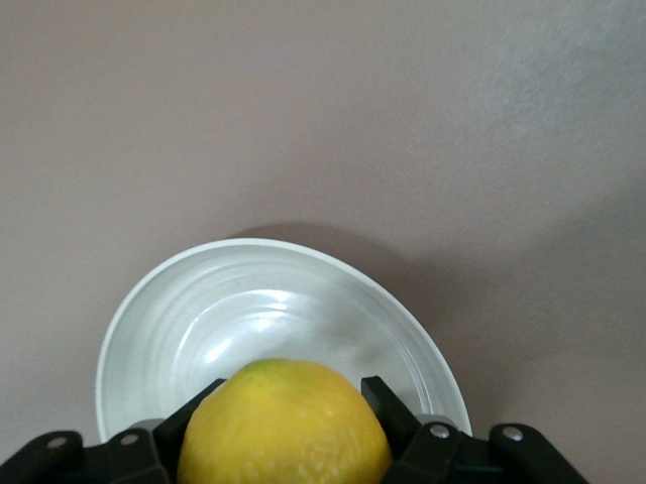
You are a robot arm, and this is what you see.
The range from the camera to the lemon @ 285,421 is 103 mm.
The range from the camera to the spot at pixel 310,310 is 194 mm.
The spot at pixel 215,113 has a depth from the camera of 212 mm.
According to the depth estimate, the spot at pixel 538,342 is 182 mm from the camera.
